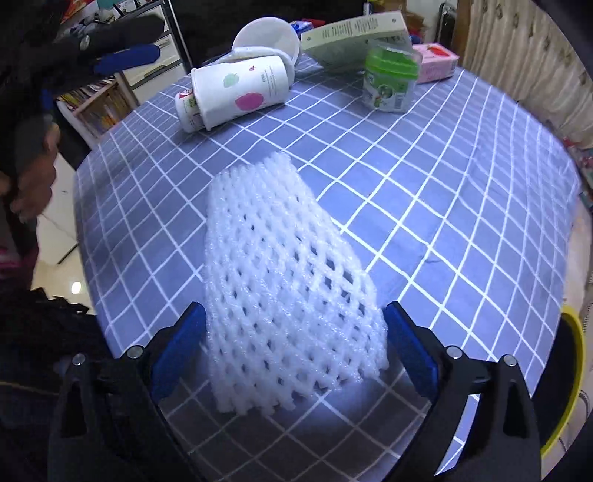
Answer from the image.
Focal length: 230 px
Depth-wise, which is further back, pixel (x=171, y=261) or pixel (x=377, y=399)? Looking at pixel (x=171, y=261) and pixel (x=377, y=399), the one further back is pixel (x=171, y=261).
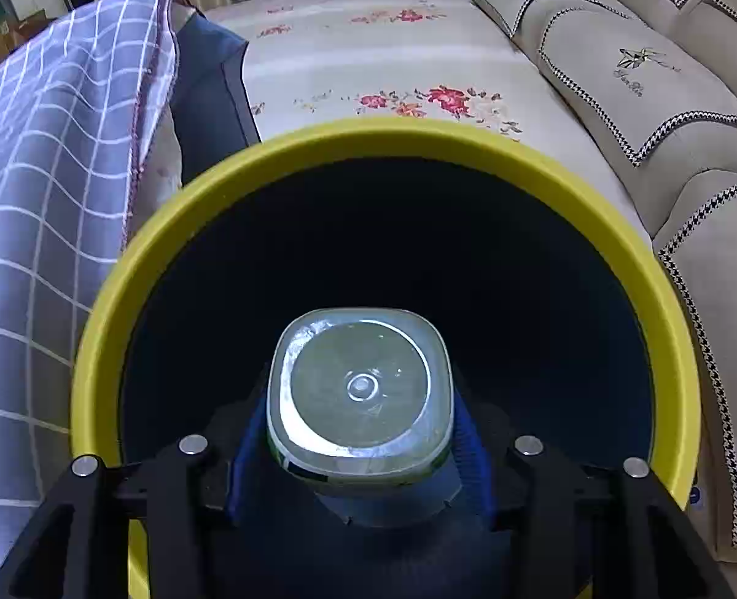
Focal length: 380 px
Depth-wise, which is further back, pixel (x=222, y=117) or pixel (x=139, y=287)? Looking at pixel (x=222, y=117) and pixel (x=139, y=287), the one further back is pixel (x=222, y=117).
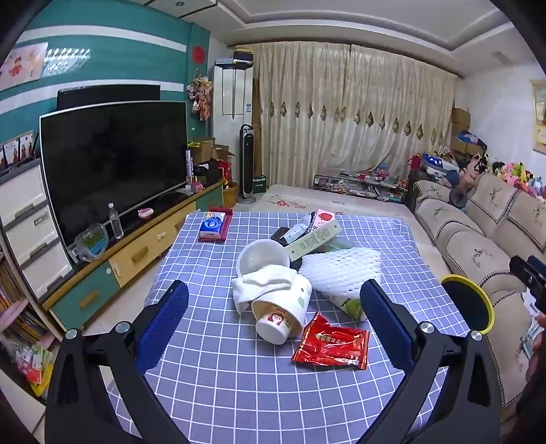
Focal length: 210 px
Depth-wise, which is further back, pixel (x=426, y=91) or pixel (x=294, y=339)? Looking at pixel (x=426, y=91) and pixel (x=294, y=339), the one further back is pixel (x=426, y=91).
